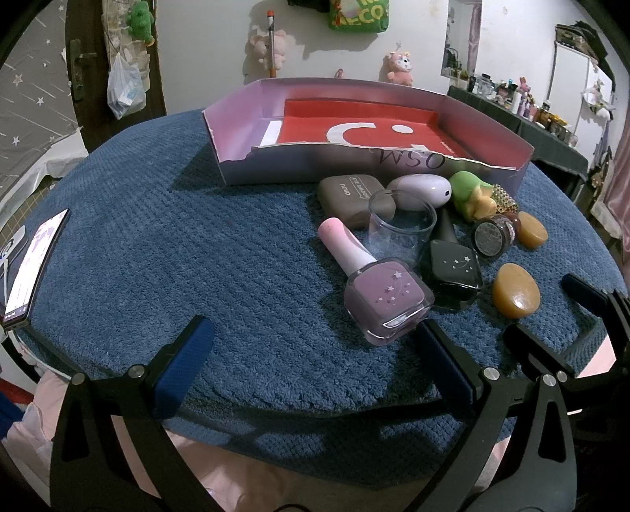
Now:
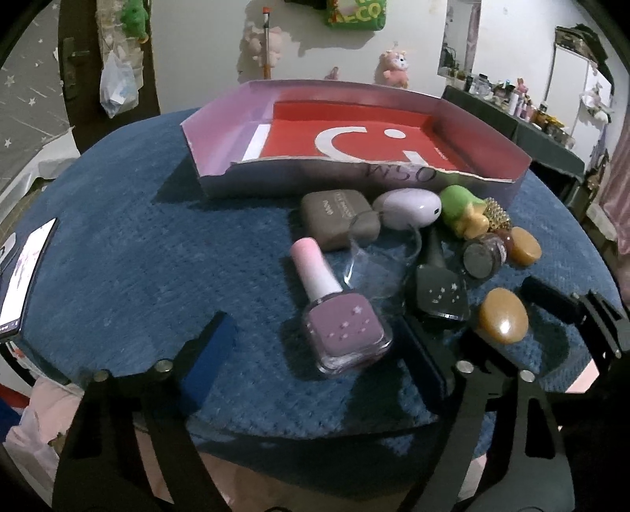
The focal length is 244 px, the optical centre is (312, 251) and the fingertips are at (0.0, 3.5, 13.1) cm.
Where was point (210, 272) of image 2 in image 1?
[232, 250]
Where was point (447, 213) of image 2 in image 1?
[457, 196]
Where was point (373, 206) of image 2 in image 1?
[387, 189]
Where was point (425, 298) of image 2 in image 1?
[441, 268]
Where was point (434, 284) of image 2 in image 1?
[449, 256]
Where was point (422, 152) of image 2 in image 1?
[429, 145]
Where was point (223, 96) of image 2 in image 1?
[236, 91]
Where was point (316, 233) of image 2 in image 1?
[336, 213]
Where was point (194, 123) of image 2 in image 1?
[213, 112]
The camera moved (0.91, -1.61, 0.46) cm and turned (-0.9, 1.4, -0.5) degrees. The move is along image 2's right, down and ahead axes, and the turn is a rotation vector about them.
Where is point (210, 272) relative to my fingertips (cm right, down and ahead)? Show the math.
Match in image 1: (232, 250)
Lens distortion: small
Corrected for the turn = (232, 250) rotated by (0.9, -1.4, 0.5) degrees = (225, 245)
Parallax in y = 245 - 272 = -27 px
Pixels from centre = 245 - 251 = -6 px
Depth = (focal length · move down - pixels from centre · move ahead) / parallax = (244 · (-1.61) - (-6) · 0.46) / (-27) = (-392.84 - (-2.76)) / (-27) = -390.08 / (-27) = 14.4 cm
Right of the camera ≈ -6.4 cm
Down from the camera ≈ 1.3 cm
From the fingertips = (right, down, depth) - fingertips = (-6.4, 1.3, 14.4) - (0.0, 3.5, 13.1) = (-6.4, -2.2, 1.3) cm
Between the fingers? no
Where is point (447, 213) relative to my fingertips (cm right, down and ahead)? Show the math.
Match in image 1: (457, 196)
Lens distortion: too large to triangulate
Depth ≈ 16.1 cm
Right of the camera ≈ 10.1 cm
Down from the camera ≈ -2.8 cm
From the fingertips = (right, down, depth) - fingertips = (10.1, -2.8, 16.1) - (0.0, 3.5, 13.1) = (10.1, -6.3, 3.0) cm
Between the fingers? no
